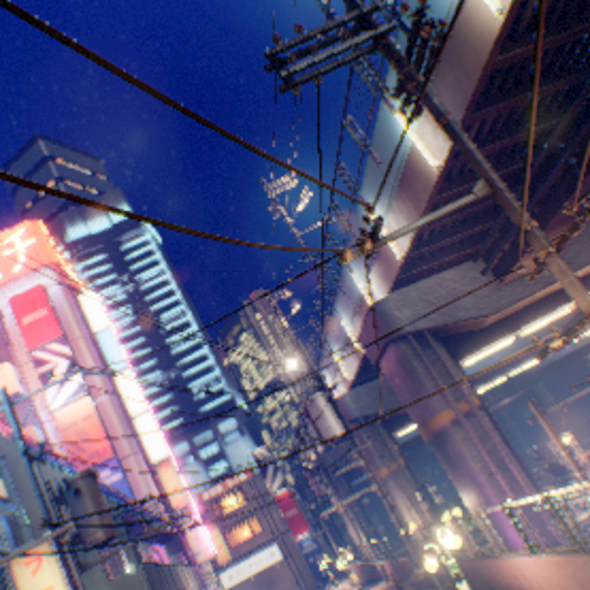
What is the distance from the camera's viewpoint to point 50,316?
151ft

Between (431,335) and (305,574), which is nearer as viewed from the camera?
(431,335)

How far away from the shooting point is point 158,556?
117ft

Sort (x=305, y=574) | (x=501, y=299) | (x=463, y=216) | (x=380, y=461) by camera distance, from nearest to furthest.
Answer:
(x=463, y=216) → (x=501, y=299) → (x=380, y=461) → (x=305, y=574)

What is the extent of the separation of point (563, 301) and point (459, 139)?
59.0 feet

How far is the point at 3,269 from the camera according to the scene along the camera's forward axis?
4791cm

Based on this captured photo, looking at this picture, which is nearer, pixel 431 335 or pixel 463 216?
pixel 463 216

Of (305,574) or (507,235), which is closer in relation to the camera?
(507,235)

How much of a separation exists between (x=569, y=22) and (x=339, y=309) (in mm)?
18279

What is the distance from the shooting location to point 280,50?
9509 mm

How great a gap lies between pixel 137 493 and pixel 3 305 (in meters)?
16.6

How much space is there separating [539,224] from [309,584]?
53505 mm

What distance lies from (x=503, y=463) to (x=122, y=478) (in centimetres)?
2711

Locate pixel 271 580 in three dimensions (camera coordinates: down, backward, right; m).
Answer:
(26.73, -64.72, -2.58)

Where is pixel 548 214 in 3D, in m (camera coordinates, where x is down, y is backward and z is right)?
(-2.28, -19.65, 6.90)

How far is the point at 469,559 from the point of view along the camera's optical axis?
21.0m

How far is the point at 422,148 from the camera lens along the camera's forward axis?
655 inches

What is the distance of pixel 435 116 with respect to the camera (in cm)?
932

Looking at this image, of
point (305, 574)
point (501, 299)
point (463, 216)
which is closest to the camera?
point (463, 216)

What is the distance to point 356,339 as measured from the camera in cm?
2899

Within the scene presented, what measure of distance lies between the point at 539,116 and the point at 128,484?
34.8 metres

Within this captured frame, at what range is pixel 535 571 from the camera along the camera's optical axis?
16.2m

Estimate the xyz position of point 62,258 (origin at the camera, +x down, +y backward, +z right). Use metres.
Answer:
(-2.96, -53.47, -19.00)
